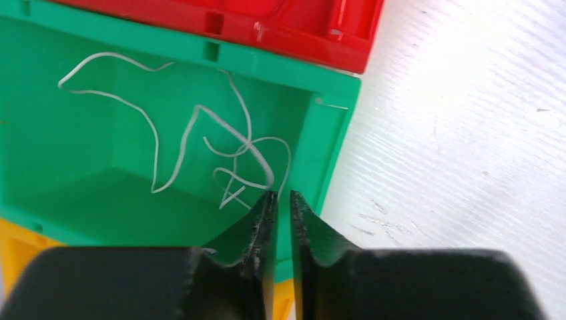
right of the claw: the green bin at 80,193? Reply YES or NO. NO
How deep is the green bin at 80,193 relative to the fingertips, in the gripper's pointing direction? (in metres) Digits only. 0.023
